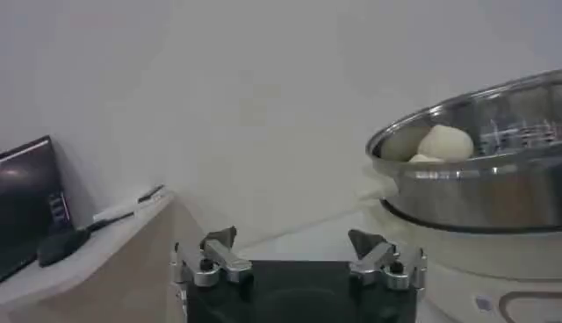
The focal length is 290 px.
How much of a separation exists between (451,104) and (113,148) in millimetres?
762

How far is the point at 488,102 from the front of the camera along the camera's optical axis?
43.8cm

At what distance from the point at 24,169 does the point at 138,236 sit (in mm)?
328

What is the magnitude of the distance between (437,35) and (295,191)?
1.525ft

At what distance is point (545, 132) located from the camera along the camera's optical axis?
0.39m

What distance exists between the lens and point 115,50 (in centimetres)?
67.8

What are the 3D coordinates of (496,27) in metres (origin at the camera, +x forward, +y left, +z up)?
(0.579, -0.438, 0.270)

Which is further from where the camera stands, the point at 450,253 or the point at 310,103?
the point at 310,103

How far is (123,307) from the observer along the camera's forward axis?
825mm

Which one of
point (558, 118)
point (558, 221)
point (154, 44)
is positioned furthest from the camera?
point (154, 44)

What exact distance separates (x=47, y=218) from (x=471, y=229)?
89.2 centimetres

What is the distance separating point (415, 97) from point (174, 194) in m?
0.64

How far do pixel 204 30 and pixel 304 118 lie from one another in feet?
0.99

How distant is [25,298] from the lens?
414 millimetres

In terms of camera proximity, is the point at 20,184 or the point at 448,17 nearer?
the point at 448,17

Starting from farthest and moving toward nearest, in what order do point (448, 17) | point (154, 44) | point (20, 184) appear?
point (20, 184), point (154, 44), point (448, 17)

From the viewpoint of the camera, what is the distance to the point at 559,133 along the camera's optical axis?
1.238ft

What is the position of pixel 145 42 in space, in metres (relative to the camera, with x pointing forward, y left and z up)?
(0.667, 0.310, 0.277)

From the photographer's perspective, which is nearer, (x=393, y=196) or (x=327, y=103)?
(x=393, y=196)

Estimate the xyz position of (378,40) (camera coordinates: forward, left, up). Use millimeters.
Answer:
(615, -211, 258)

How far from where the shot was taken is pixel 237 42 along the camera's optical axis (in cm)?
64.9

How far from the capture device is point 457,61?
0.61 m

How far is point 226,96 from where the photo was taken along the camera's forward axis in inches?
26.95
